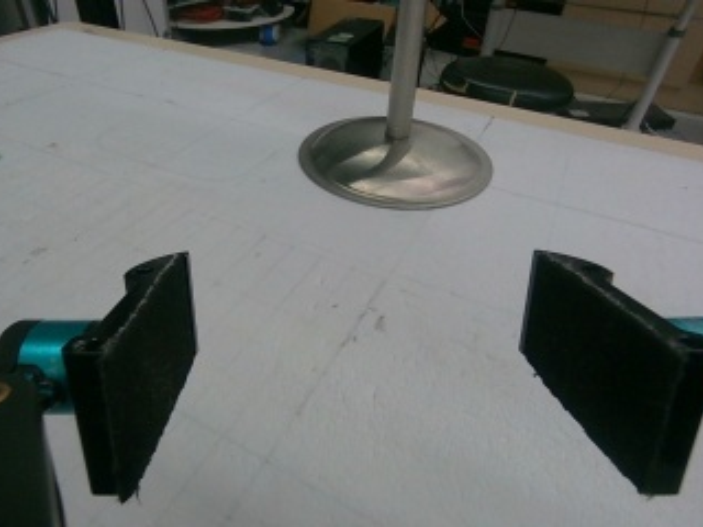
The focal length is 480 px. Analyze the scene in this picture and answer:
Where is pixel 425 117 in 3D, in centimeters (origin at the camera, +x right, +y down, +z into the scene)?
(6.6, -13.4, 44.4)

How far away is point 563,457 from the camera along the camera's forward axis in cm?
19.2

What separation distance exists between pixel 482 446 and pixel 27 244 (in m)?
0.266

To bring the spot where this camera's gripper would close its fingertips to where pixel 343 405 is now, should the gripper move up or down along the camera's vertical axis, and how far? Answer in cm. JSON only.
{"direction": "down", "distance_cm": 5.3}

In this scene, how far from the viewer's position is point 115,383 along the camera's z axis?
6.6 centimetres

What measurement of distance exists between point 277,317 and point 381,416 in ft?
0.236

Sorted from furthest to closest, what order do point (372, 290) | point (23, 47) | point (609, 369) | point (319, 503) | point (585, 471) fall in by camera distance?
point (23, 47) > point (372, 290) > point (585, 471) > point (319, 503) > point (609, 369)

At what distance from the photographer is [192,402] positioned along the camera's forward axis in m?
0.195

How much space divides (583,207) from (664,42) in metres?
1.732

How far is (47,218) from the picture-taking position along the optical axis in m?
0.286

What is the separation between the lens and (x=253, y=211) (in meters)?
0.308

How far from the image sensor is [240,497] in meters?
0.168

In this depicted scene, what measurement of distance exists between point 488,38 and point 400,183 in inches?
71.15

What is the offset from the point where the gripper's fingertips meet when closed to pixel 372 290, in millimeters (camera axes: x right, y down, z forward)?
(12, 8, 145)

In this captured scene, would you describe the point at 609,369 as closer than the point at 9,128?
Yes

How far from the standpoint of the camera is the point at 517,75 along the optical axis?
1202 millimetres

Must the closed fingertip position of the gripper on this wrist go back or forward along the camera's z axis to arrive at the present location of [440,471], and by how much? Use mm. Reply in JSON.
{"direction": "forward", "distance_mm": 71}

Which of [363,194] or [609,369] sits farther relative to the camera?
[363,194]

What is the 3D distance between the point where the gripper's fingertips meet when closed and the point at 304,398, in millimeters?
105

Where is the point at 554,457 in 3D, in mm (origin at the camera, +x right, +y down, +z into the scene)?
(78, 76, 192)

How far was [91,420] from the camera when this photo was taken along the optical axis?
6.4 centimetres

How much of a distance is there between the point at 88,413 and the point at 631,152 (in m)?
0.454

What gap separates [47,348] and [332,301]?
0.182m

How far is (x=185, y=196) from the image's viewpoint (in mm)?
316

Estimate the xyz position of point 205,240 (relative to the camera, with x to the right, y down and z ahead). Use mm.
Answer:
(-88, -14, 281)

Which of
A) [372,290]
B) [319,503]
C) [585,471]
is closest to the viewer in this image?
[319,503]

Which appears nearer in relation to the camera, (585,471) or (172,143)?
(585,471)
